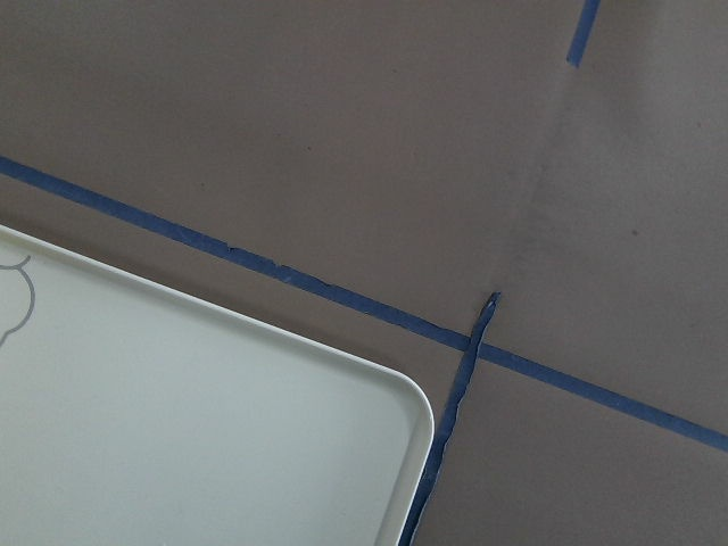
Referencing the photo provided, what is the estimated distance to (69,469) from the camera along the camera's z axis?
30.8 cm

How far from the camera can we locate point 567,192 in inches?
13.93

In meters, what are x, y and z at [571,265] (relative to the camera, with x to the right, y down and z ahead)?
(0.136, -0.007, 0.349)

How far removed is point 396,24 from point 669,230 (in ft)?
0.758

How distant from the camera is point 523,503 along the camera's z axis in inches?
12.96

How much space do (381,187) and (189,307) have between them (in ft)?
0.467

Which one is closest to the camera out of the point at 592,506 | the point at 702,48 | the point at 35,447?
the point at 35,447

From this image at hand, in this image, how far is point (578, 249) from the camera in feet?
1.149

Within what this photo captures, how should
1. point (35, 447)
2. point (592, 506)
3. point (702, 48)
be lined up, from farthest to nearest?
point (702, 48), point (592, 506), point (35, 447)

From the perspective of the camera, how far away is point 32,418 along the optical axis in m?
0.309

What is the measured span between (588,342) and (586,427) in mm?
54

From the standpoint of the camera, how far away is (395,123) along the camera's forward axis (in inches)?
13.75

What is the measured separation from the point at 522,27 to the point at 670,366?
249 millimetres

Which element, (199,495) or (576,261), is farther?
(576,261)

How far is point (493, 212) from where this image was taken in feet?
1.142

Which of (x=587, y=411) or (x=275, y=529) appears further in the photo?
(x=587, y=411)

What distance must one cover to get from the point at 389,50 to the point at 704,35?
8.99 inches

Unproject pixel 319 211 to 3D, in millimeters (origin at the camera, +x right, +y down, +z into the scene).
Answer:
(-29, -42, 339)

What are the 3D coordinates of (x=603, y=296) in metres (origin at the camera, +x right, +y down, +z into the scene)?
(0.157, 0.013, 0.348)

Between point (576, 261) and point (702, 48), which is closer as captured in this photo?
point (576, 261)

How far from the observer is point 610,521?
1.090ft

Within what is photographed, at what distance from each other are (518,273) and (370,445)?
144mm

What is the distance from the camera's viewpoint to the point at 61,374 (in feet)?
1.027
